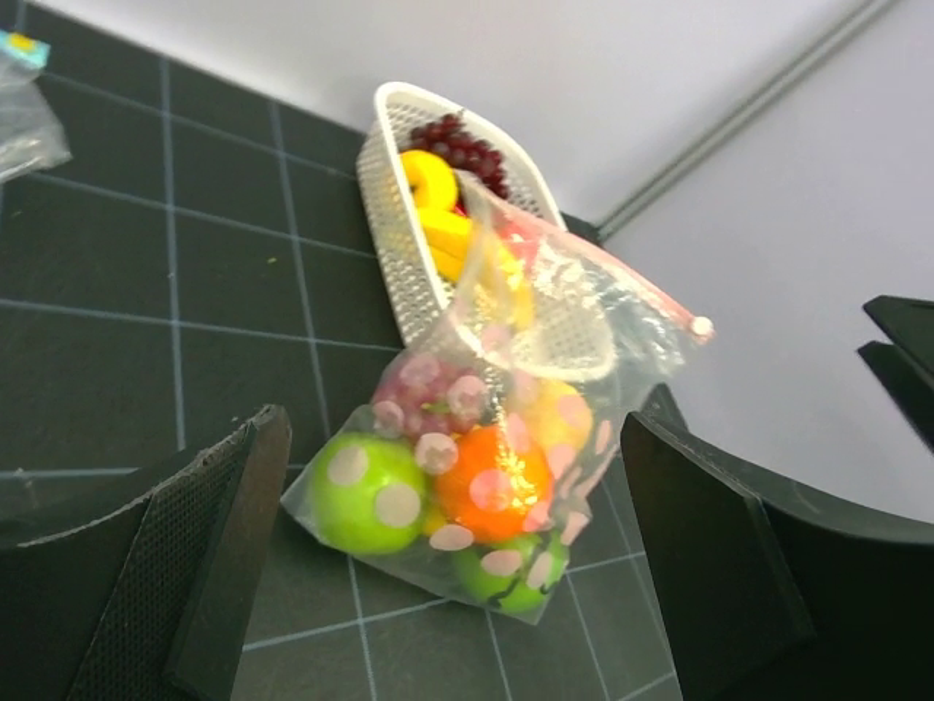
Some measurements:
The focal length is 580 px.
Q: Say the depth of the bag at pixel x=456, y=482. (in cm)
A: It's 34.1 centimetres away.
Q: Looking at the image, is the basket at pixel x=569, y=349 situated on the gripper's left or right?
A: It's right for the basket at pixel x=569, y=349.
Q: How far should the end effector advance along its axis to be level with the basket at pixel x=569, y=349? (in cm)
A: About 18.7 centimetres.
